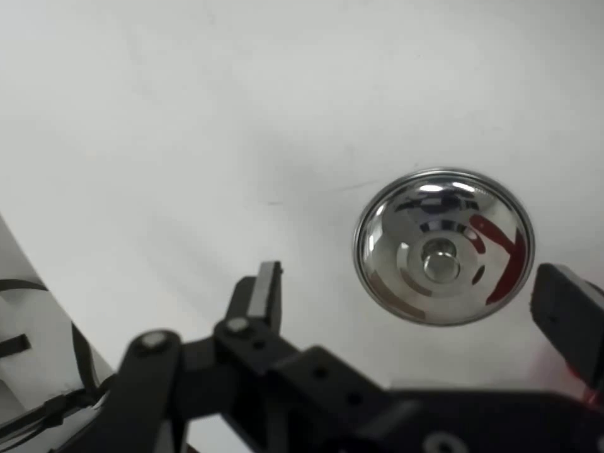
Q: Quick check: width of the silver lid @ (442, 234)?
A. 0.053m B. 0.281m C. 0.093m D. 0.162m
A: C.
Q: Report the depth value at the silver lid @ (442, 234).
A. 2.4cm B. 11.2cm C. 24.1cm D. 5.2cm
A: C.
